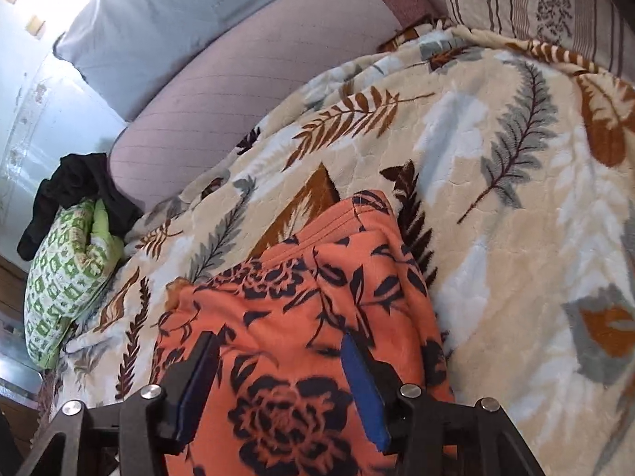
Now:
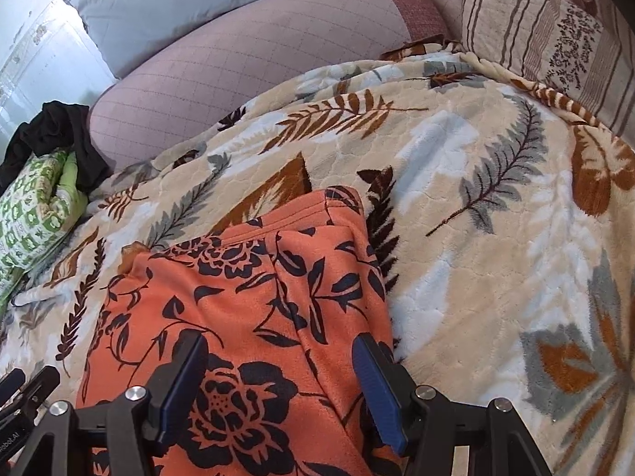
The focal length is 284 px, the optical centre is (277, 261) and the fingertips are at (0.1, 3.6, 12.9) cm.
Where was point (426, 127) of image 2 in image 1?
[437, 112]
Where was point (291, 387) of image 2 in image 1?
[346, 397]
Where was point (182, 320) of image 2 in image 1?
[235, 346]
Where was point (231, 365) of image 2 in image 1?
[287, 383]
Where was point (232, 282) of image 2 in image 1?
[278, 302]
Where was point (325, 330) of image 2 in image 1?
[374, 336]
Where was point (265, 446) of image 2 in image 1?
[329, 455]
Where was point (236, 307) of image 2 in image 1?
[286, 326]
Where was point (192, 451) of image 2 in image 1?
[259, 470]
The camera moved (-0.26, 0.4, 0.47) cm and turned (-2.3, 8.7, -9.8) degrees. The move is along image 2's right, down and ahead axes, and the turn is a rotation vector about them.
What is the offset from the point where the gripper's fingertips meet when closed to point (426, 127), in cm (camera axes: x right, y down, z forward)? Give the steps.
Match in image 1: (437, 112)
Lens distortion: too large to triangulate
Estimated depth: about 23.0 cm
Right of the camera: about 14.8 cm
Down from the camera: about -13.3 cm
Offset = (right, down, depth) - fingertips = (14.8, -13.3, 23.0) - (0.1, 3.6, 12.9) = (14.7, -16.9, 10.1) cm
If I closed now, would that point be between the fingertips? no
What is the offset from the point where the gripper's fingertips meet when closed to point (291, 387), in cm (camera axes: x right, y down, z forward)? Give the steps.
Match in image 1: (346, 397)
Lens distortion: too large to triangulate
Estimated depth: about 11.5 cm
Right of the camera: about 0.6 cm
Down from the camera: about 5.5 cm
Offset = (right, down, depth) - fingertips = (0.6, 5.5, 11.5) - (0.1, 3.6, 12.9) = (0.5, 1.9, -1.4) cm
If I closed now, would that point be between the fingertips? maybe
